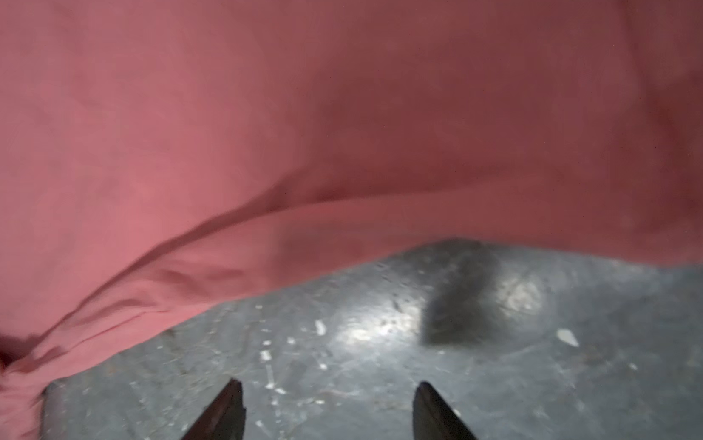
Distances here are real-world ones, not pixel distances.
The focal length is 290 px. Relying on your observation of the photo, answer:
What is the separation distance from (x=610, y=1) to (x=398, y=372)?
119 mm

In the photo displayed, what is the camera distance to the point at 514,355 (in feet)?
0.329

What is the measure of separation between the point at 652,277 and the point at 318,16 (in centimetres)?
11.4

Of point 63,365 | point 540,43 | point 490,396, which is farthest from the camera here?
point 63,365

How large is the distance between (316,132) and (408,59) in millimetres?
33

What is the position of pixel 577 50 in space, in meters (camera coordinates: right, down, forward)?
(0.053, -0.037, 0.073)

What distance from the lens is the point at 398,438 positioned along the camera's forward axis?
12.6 centimetres

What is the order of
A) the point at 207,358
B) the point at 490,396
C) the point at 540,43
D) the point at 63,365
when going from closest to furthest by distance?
the point at 540,43 < the point at 490,396 < the point at 207,358 < the point at 63,365

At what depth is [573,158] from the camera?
0.260 feet

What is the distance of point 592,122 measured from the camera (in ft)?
0.251

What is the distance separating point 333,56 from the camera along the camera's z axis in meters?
0.086

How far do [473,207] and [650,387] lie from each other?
7.4 centimetres

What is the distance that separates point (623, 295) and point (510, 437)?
0.210 feet

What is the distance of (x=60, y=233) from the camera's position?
0.144 metres

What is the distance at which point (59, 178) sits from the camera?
0.430 ft

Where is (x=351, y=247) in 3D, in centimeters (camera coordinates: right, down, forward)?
(-0.1, 0.9, 10.2)

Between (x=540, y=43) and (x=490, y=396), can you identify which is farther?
(x=490, y=396)

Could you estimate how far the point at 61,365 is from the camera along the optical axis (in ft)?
0.547

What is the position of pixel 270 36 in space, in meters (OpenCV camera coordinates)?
(-0.026, -0.053, 0.089)

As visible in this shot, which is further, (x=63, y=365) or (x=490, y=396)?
(x=63, y=365)

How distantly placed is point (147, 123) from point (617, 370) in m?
0.181

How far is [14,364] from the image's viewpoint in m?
0.186

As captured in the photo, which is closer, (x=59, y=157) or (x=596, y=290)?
(x=596, y=290)
